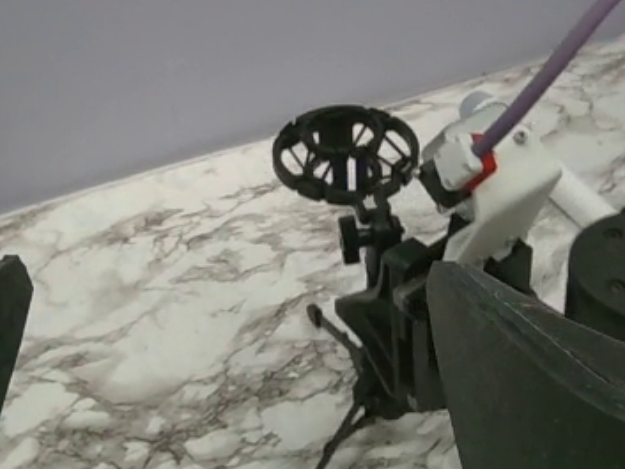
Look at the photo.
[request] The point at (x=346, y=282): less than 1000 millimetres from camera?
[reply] Yes.
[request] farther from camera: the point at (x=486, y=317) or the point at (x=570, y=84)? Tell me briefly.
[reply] the point at (x=570, y=84)
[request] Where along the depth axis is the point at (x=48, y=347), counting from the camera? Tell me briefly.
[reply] I'd estimate 575 millimetres.
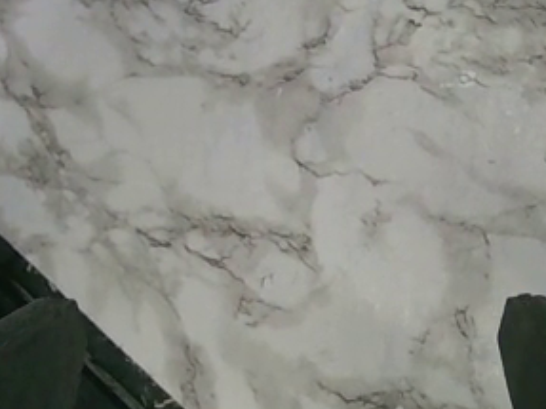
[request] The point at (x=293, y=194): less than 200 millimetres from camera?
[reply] No.
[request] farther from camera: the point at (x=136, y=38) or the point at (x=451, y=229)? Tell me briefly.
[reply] the point at (x=136, y=38)
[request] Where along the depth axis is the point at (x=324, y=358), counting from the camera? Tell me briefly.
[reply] I'd estimate 346 millimetres.
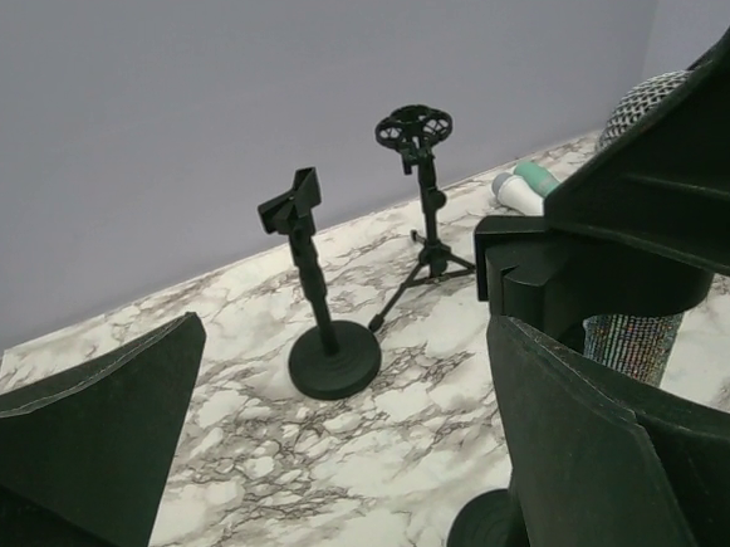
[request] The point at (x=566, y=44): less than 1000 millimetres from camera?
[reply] Yes.
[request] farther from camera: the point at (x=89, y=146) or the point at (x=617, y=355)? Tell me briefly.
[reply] the point at (x=89, y=146)
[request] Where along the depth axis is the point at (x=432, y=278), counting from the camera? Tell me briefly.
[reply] I'd estimate 638 millimetres.
